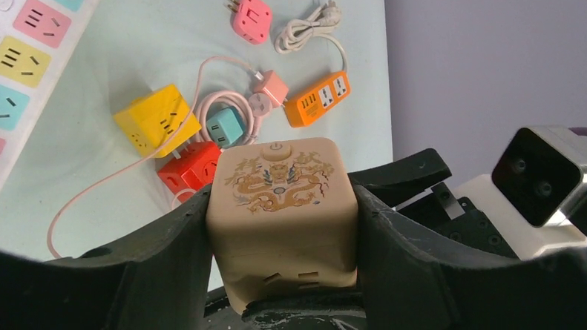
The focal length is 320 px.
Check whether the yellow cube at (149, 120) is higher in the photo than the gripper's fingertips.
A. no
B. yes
B
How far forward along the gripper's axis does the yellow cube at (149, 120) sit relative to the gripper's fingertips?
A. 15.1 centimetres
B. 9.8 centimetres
A
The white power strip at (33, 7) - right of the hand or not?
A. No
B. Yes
A
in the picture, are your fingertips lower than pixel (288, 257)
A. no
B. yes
A
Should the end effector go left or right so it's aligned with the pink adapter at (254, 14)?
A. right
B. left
B
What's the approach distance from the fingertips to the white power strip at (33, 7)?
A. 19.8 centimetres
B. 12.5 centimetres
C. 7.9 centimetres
A
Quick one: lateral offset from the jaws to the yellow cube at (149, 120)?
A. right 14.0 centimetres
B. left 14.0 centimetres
B
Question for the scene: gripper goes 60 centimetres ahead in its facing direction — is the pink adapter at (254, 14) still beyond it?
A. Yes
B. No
B
